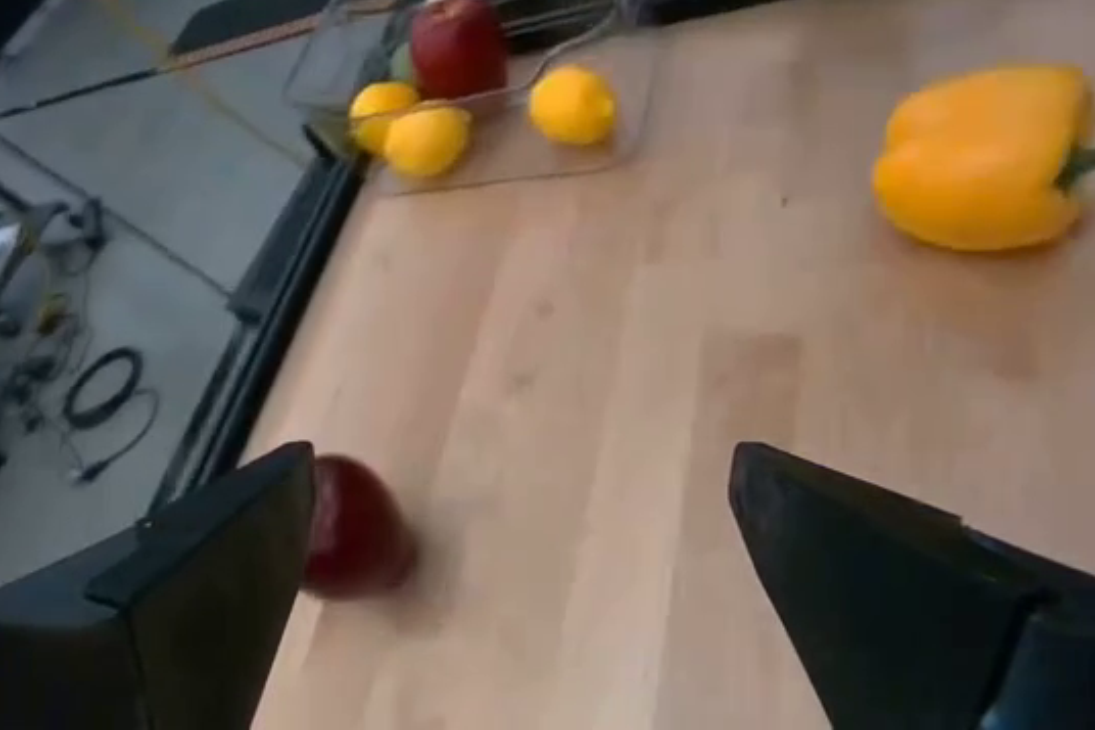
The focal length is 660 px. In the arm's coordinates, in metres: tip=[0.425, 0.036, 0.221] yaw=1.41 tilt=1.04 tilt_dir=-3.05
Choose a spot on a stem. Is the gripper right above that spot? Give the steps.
Stem: at (1077, 166)
Where the gripper would land: (702, 712)
Offset right in the picture ≈ 0.198 m
Offset up in the picture ≈ 0.184 m
Picture right, in the arm's axes = (cos(yaw), sin(yaw)) = (cos(1.41), sin(1.41)) = (0.160, 0.987)
Picture up, in the arm's axes = (-sin(yaw), cos(yaw)) = (-0.987, 0.160)
Move = offset right × picture right + offset up × picture up = 0.198 × (0.160, 0.987) + 0.184 × (-0.987, 0.160) = (-0.150, 0.225) m
New position = tip + move = (0.425, 0.036) + (-0.150, 0.225) = (0.275, 0.261) m
Distance to move = √((-0.150)² + 0.225²) = 0.270 m
Lined up (within 0.02 m)? 0.270 ≥ 0.02, so no
